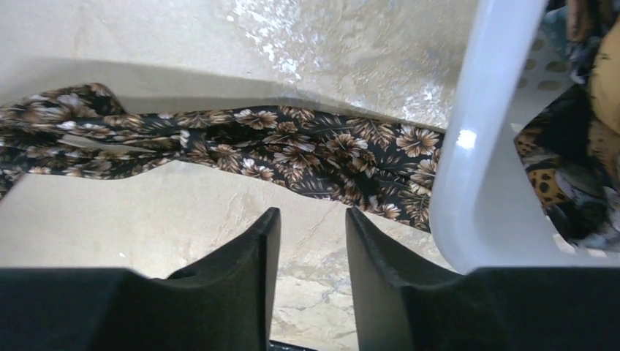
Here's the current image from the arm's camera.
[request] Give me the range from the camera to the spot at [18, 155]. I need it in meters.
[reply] From the viewpoint of this photo, the spot at [18, 155] is 0.234m away.
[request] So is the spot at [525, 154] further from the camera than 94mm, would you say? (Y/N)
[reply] Y.
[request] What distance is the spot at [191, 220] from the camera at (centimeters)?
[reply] Relative to the camera, the spot at [191, 220] sits at a depth of 27.6cm.
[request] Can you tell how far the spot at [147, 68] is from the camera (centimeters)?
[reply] The spot at [147, 68] has a depth from the camera of 20.6cm.
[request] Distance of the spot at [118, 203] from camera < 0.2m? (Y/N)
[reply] N.
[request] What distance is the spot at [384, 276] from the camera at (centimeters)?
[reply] Seen from the camera, the spot at [384, 276] lies at a depth of 7.0cm.
